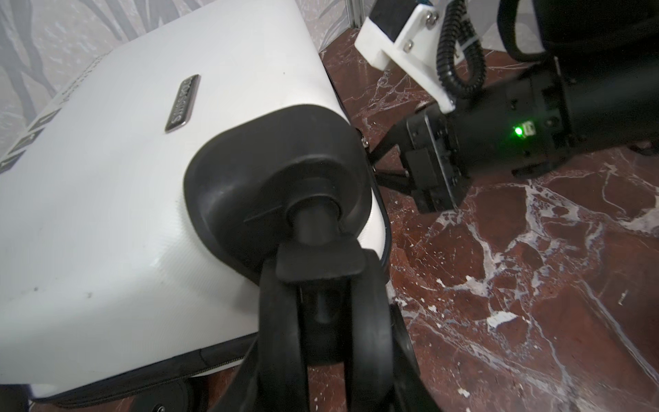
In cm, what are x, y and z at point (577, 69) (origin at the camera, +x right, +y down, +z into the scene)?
(12.5, -6.3, 11.5)

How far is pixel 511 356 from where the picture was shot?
0.701 feet

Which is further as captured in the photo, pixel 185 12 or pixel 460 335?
pixel 185 12

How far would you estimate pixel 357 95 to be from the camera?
18.37 inches

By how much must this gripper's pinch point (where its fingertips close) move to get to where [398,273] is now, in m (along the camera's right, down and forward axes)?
(0.084, 0.025, 0.182)

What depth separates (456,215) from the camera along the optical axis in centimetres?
29.2

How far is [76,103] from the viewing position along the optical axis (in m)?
0.223

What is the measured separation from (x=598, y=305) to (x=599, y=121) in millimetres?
200

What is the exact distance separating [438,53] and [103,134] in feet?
0.766

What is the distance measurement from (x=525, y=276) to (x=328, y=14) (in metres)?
0.684

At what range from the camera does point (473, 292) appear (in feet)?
0.809

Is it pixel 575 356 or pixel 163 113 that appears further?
pixel 575 356

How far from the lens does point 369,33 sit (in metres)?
0.171

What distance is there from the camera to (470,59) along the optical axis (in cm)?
15.1

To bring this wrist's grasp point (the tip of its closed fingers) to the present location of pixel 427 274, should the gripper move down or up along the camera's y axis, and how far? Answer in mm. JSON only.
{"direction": "down", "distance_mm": 24}

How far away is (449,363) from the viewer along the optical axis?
22.2cm

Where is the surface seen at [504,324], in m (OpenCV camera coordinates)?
(0.173, 0.109, 0.226)

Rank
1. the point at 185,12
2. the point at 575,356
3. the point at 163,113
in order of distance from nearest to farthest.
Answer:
1. the point at 163,113
2. the point at 575,356
3. the point at 185,12

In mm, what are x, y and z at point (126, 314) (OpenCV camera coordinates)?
(-90, 45, 102)

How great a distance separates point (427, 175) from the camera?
15.6cm

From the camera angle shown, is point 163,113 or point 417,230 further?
point 417,230

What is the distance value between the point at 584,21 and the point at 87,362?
0.271m

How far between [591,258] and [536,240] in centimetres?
4.5

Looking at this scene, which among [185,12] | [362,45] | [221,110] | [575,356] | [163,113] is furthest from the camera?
[185,12]

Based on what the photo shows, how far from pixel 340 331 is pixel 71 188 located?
183 mm

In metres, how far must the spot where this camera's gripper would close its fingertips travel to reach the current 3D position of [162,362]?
0.106

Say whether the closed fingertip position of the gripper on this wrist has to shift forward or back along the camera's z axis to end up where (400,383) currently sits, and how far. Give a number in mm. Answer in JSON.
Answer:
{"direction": "back", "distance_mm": 38}
